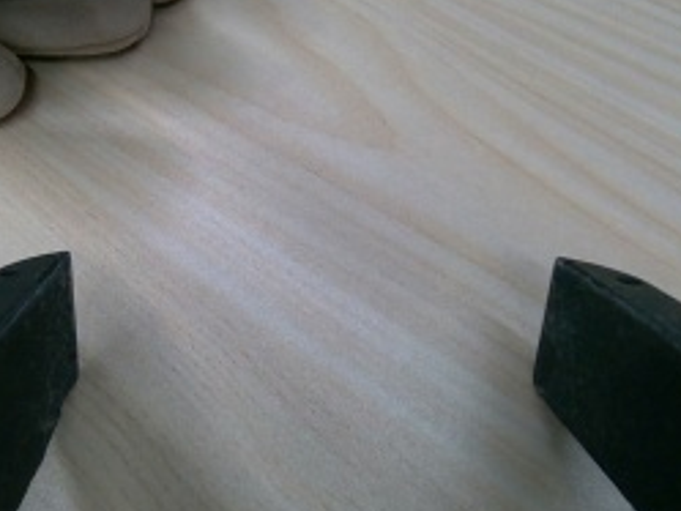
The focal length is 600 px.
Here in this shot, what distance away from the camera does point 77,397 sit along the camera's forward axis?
97mm

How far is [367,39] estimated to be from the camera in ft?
0.474

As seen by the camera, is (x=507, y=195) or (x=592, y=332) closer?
(x=592, y=332)

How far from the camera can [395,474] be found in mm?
100

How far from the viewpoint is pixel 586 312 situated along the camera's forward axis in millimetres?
84

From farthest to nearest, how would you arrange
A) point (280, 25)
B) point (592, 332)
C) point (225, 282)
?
point (280, 25)
point (225, 282)
point (592, 332)

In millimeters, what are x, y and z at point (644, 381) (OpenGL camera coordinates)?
(35, -15, -75)

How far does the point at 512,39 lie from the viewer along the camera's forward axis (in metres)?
0.150

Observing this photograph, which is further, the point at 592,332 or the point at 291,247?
the point at 291,247

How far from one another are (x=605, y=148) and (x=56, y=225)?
11.7 centimetres

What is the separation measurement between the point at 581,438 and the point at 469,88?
3.30 inches

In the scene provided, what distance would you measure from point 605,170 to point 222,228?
82mm

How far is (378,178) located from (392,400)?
46 millimetres

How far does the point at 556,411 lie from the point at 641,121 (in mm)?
75

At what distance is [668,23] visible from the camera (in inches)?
6.23

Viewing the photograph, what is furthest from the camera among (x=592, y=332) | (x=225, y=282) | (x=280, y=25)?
(x=280, y=25)

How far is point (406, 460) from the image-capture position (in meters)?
0.101

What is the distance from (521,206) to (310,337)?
0.172 feet

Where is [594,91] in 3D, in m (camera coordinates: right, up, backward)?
(0.057, 0.038, -0.145)

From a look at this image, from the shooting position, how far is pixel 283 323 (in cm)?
10.8

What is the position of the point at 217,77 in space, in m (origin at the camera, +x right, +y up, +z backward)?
(-0.028, 0.041, -0.133)

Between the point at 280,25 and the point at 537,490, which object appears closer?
the point at 537,490

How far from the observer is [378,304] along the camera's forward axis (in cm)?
11.3
